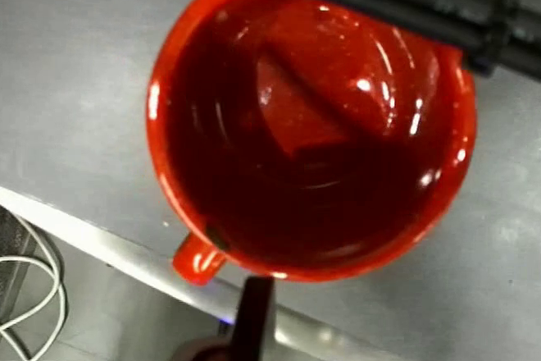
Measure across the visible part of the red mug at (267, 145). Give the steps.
Physical size ≈ 8.8 cm
Edges: (147, 103), (447, 208)
Apparent size = √((447 - 147)² + (208 - 103)²) = 318 px
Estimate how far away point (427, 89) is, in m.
0.181
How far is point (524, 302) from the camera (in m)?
0.277
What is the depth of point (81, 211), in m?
0.253
